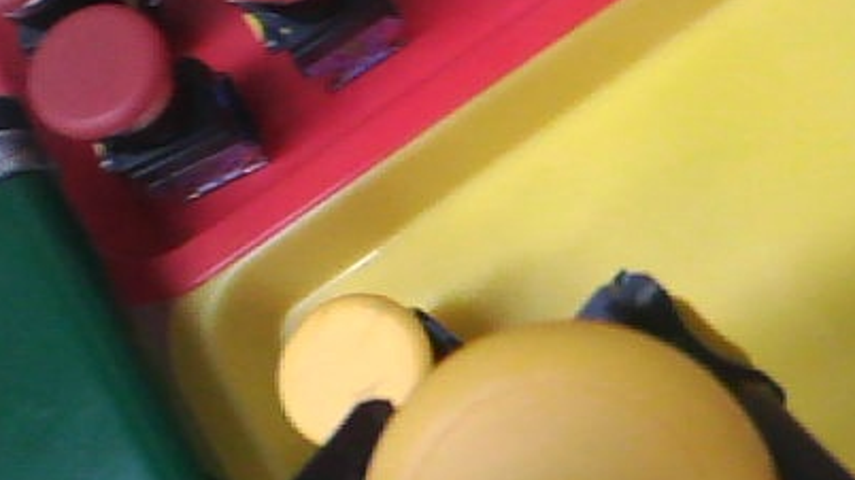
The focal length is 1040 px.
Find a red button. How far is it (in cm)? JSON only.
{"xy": [101, 79], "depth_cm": 27.8}
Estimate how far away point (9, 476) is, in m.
0.265
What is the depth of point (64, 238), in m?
0.283
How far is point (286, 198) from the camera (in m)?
0.311
